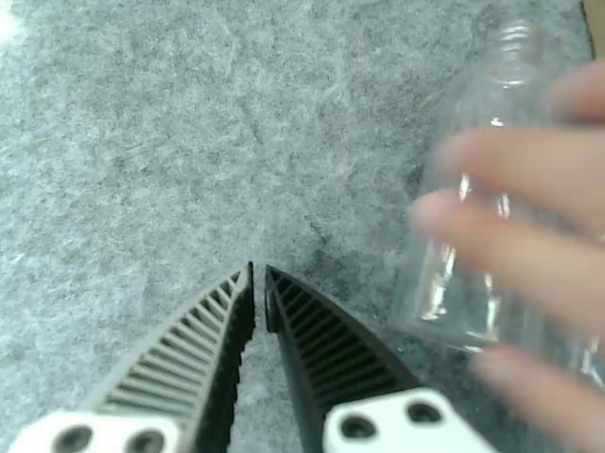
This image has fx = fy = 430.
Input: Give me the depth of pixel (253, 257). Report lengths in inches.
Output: roughly 5.7 inches
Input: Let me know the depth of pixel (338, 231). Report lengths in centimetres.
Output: roughly 14.7 centimetres
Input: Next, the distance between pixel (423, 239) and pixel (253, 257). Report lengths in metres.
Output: roughly 0.058 metres
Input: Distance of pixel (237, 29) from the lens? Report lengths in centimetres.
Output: roughly 16.4 centimetres
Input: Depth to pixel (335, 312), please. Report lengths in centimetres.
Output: roughly 11.1 centimetres
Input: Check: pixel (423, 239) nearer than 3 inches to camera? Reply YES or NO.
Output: NO
